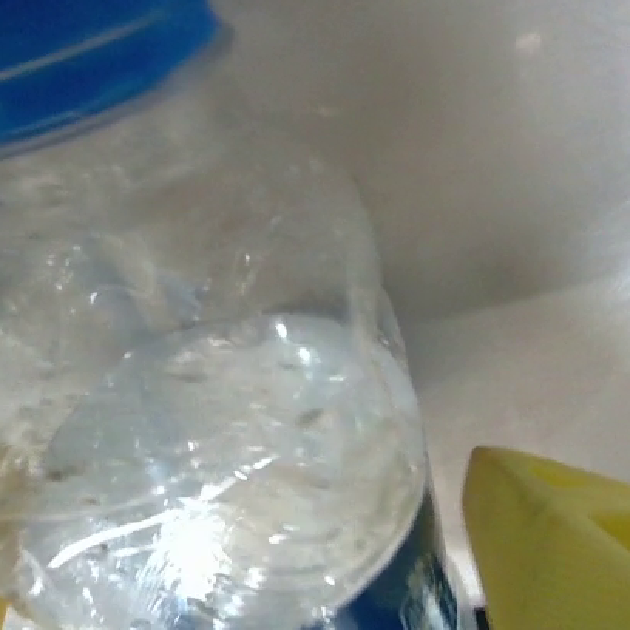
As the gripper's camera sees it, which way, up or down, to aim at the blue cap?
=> Up, in its own frame.
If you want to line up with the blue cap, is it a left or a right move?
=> Left, no doubt.
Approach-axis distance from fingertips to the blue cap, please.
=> 0.5 centimetres forward.
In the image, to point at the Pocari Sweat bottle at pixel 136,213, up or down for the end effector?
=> Up, in the camera frame.
